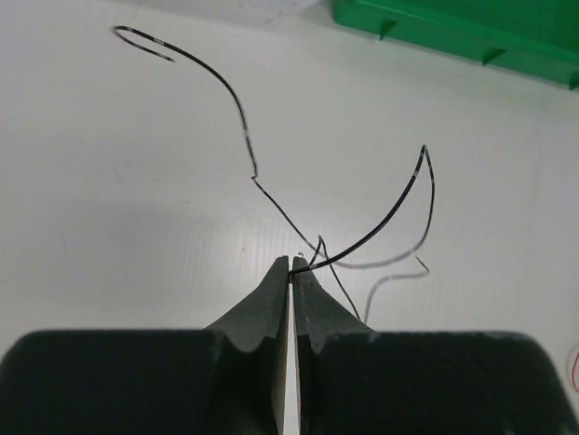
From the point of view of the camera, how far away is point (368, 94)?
1.212 feet

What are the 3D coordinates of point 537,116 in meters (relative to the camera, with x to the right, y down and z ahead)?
(0.291, -0.118, 0.422)

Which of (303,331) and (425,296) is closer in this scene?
(303,331)

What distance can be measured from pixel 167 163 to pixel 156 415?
1.035ft

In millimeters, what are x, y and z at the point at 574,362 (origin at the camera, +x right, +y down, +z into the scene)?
(344, 175, 429)

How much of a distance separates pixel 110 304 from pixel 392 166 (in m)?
0.294

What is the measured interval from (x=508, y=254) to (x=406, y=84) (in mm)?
223

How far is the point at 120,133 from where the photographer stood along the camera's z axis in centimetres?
31.3

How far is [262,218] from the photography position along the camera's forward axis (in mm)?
341

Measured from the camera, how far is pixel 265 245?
0.341 m

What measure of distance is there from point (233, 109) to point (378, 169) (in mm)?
154

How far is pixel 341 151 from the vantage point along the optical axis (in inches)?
14.22

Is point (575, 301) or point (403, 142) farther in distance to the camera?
point (575, 301)

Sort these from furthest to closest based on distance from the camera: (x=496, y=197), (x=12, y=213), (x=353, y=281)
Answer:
(x=496, y=197) > (x=353, y=281) > (x=12, y=213)

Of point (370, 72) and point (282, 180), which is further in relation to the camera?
point (370, 72)

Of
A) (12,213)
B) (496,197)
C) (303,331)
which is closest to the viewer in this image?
(303,331)

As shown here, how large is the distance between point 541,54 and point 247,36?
28.6 cm

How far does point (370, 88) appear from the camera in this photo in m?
0.370

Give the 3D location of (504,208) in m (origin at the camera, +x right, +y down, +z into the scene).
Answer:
(0.243, -0.011, 0.408)

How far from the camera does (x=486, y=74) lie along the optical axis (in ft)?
1.329

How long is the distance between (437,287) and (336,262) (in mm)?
119

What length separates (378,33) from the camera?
1.197 ft

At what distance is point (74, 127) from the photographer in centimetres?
30.5
